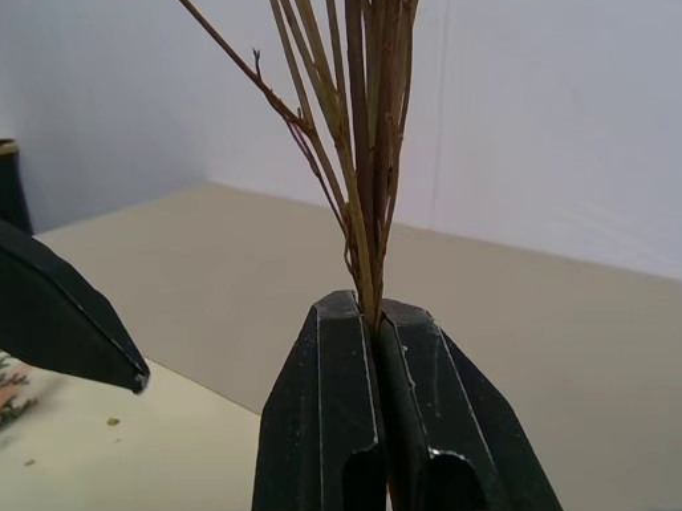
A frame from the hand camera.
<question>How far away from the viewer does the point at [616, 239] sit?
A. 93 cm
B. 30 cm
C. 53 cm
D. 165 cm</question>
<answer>C. 53 cm</answer>
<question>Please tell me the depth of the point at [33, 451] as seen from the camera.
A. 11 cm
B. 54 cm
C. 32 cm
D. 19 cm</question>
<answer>C. 32 cm</answer>
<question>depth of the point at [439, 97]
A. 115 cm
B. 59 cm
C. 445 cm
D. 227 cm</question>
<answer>B. 59 cm</answer>
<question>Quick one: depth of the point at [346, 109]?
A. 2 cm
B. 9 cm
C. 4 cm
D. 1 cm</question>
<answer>B. 9 cm</answer>
